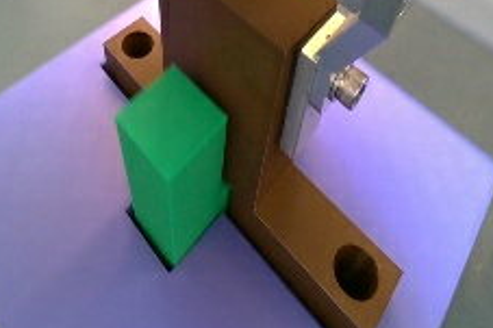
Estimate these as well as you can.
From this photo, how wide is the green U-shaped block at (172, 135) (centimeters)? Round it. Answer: 4 centimeters
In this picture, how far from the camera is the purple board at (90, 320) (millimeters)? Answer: 143 millimeters
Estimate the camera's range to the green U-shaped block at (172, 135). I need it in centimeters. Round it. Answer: 12 centimeters
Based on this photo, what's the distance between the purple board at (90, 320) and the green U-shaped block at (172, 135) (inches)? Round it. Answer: 3 inches
